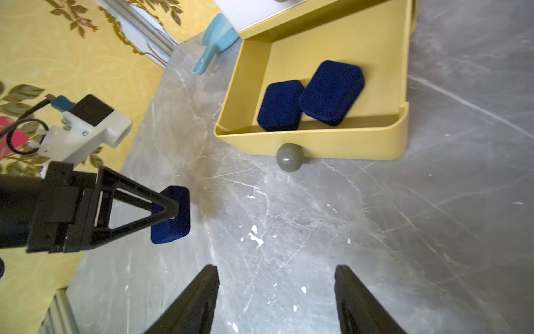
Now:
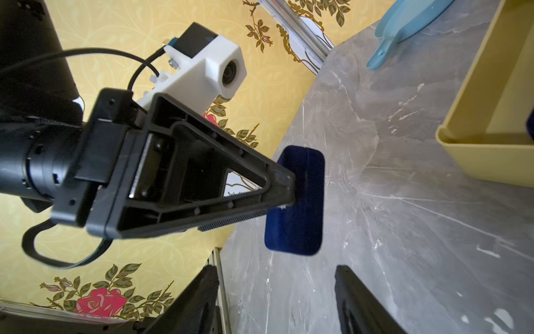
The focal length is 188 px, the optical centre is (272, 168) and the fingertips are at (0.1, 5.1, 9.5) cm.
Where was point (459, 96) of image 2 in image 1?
[225, 103]
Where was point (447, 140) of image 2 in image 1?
[223, 133]
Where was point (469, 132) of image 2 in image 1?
[238, 126]
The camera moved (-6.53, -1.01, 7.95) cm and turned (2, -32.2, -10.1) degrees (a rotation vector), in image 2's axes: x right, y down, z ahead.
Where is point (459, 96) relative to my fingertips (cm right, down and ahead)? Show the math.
Match in image 1: (225, 103)
Lens distortion: small
With the camera's turn undone = (225, 103) rotated by (-2, 32.2, 10.1) degrees = (345, 110)
Parallax in x = 345 - 459 = -114 px
Pixels from centre = 345 - 272 = 73 px
Depth = (focal length · move right - pixels from centre · move ahead) / parallax = (188 · (-6.53) - 73 · 7.95) / (-114) = (-1227.64 - 580.35) / (-114) = -1807.99 / (-114) = 15.9 cm
Right of the camera ≈ 15.8 cm
Down from the camera ≈ -5.7 cm
From the fingertips = (right, down, depth) - fingertips = (15.8, -5.7, 15.9) - (0.1, 5.1, 9.5) = (15.7, -10.8, 6.4) cm
Is that point where the fingertips would close? no
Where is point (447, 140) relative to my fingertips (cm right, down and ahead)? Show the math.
Match in image 1: (223, 133)
Lens distortion: small
With the camera's turn undone = (223, 133) rotated by (-2, 32.2, 10.1) degrees = (338, 141)
Parallax in x = 338 - 447 = -109 px
Pixels from centre = 338 - 272 = 66 px
Depth = (focal length · move right - pixels from centre · move ahead) / parallax = (188 · (-6.53) - 66 · 7.95) / (-109) = (-1227.64 - 524.7) / (-109) = -1752.34 / (-109) = 16.1 cm
Right of the camera ≈ 15.0 cm
Down from the camera ≈ -2.2 cm
From the fingertips = (right, down, depth) - fingertips = (15.0, -2.2, 16.1) - (0.1, 5.1, 9.5) = (14.9, -7.3, 6.6) cm
Is that point where the fingertips would close? no
